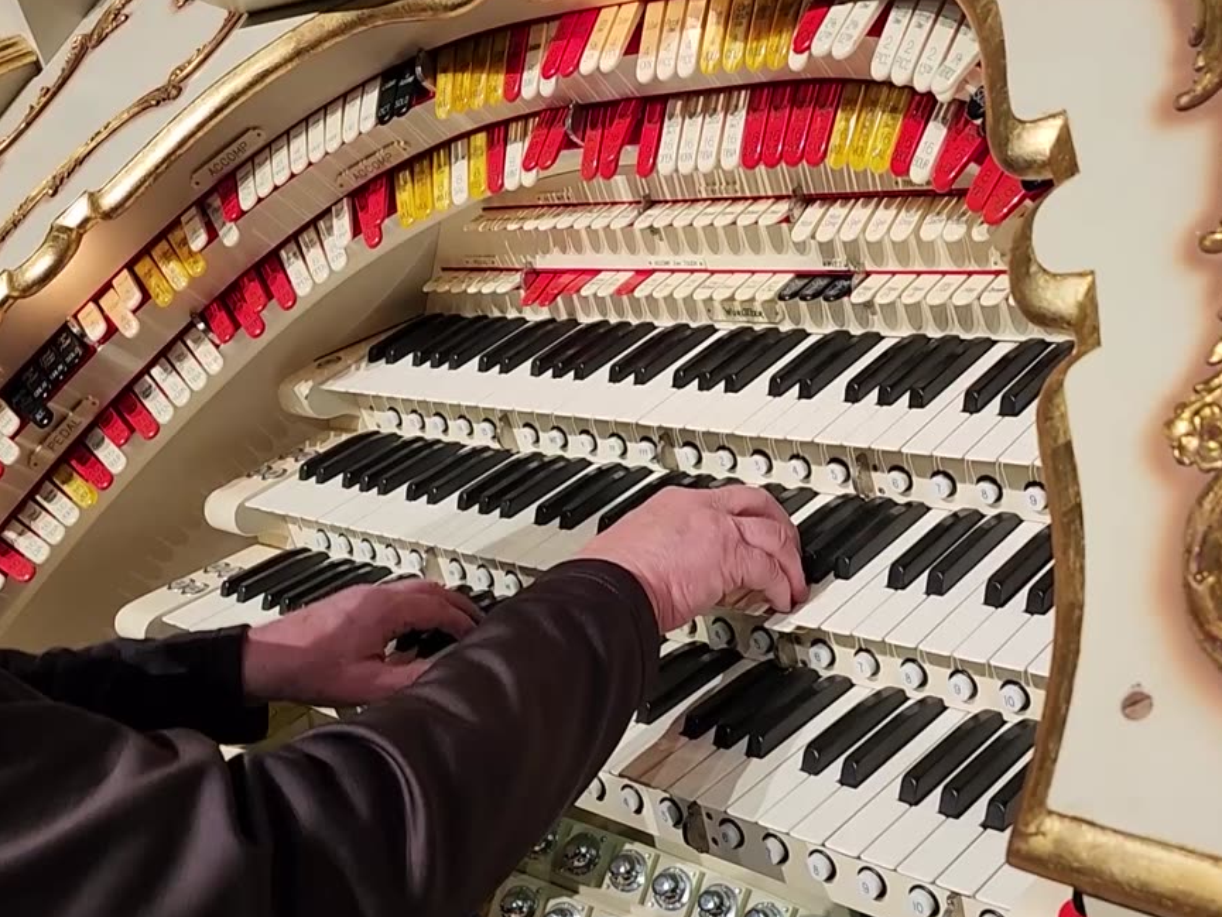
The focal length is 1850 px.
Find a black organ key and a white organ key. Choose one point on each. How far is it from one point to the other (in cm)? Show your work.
Black organ key: at (948, 756), depth ~ 107.5 cm
White organ key: at (870, 786), depth ~ 107.9 cm
Offset in the image plane ~ 4.8 cm
Depth offset = 107.9 - 107.5 = 0.4 cm
Total distance = sqrt(offset in the image plane**2 + depth offset**2) = sqrt(4.8**2 + 0.4**2) = 4.8 cm
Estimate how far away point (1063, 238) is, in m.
0.847
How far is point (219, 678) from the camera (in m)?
1.243
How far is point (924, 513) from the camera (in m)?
1.195
